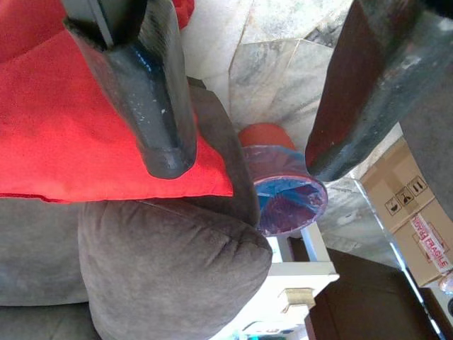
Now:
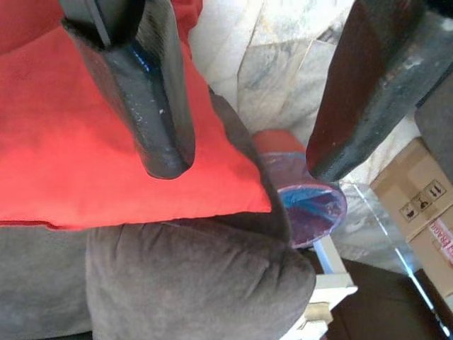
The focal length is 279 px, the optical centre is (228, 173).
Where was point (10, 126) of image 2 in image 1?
[12, 118]
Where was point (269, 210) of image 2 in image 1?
[231, 194]
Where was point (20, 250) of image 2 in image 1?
[24, 222]
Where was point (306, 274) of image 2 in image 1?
[261, 250]
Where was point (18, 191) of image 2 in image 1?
[19, 170]
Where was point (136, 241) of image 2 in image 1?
[117, 215]
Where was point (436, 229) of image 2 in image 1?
[416, 223]
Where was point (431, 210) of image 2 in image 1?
[413, 204]
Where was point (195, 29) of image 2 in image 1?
[186, 28]
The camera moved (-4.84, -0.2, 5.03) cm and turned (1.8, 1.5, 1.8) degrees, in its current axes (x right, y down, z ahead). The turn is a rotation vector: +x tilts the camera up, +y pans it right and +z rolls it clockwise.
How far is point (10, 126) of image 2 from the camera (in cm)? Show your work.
Same point in image 1: (12, 118)
Lens distortion: small
Without the rotation = (12, 118) rotated by (-1.8, -1.5, -1.8) degrees = (0, 133)
Parallax in x = 0 - 10 = -10 px
Pixels from centre = 0 - 228 = -228 px
Depth = (focal length × move right - pixels from centre × move ahead) / parallax = (279 × (-4.84) - (-228) × 5.03) / (-10) = (-1350.36 - (-1146.84)) / (-10) = -203.52 / (-10) = 20.4 cm
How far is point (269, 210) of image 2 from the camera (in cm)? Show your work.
Same point in image 1: (231, 194)
Lens distortion: small
Without the rotation = (231, 194) rotated by (-1.8, -1.5, -1.8) degrees = (224, 203)
Parallax in x = 224 - 269 = -45 px
Pixels from centre = 224 - 228 = -4 px
Depth = (focal length × move right - pixels from centre × move ahead) / parallax = (279 × (-4.84) - (-4) × 5.03) / (-45) = (-1350.36 - (-20.12)) / (-45) = -1330.24 / (-45) = 29.6 cm
